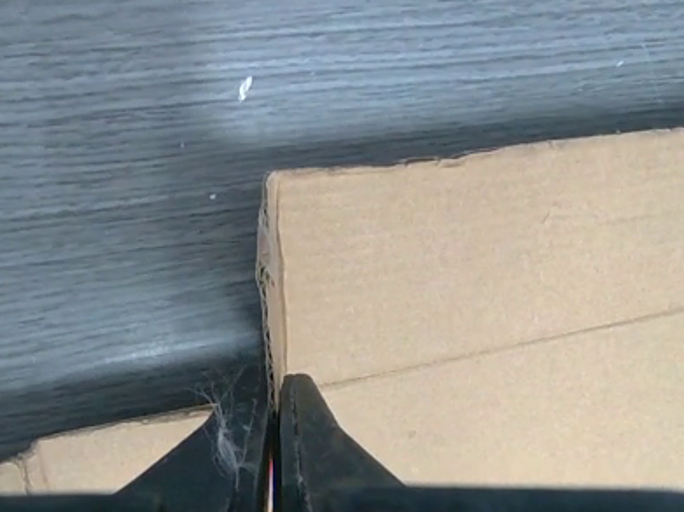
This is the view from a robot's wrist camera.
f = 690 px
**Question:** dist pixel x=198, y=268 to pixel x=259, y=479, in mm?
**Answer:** 97 mm

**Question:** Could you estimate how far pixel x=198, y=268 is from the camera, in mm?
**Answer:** 180 mm

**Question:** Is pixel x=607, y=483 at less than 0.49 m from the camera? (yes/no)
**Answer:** yes

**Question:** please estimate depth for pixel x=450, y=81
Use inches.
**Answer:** 7.5 in

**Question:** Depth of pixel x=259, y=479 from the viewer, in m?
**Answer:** 0.090 m

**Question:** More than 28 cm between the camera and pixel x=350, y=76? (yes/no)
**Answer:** no

